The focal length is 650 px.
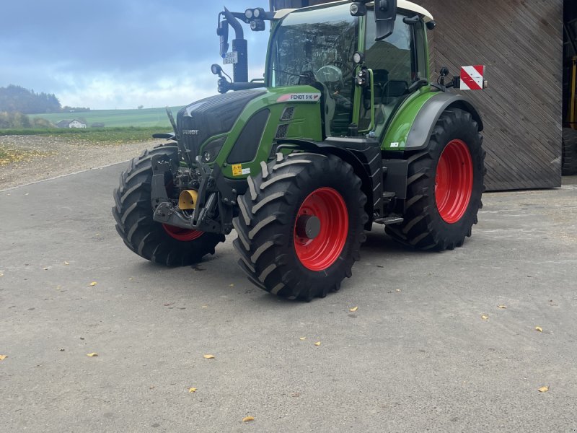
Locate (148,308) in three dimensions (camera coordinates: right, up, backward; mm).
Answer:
(-1158, -759, -5324)

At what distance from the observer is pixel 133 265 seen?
6.86 metres

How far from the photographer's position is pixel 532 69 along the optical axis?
11.4 meters

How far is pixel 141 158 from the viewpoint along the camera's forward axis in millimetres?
6422

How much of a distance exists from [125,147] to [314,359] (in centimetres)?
1879

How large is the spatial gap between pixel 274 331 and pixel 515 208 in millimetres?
6272

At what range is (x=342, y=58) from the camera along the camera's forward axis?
6.41 m

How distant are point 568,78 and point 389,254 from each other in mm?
9958

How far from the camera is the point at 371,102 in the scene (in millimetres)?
6504

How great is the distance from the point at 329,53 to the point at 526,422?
4263 millimetres

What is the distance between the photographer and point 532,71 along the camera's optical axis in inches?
447

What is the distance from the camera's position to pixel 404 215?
267 inches

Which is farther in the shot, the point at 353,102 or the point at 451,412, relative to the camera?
the point at 353,102

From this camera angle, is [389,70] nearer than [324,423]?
No

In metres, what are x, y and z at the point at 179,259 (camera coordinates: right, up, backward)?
(-1.14, -0.45, -6.71)

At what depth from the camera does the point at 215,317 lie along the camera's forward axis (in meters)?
5.02

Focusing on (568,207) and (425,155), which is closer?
(425,155)

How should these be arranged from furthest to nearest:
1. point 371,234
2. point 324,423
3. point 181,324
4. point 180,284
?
point 371,234, point 180,284, point 181,324, point 324,423

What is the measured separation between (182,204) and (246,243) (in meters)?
1.08

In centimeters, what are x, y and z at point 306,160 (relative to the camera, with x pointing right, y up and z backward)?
(14, 45, -525)

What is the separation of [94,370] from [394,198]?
3691 millimetres

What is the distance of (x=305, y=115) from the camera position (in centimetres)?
609

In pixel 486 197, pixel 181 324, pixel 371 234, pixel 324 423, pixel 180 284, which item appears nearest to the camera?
pixel 324 423
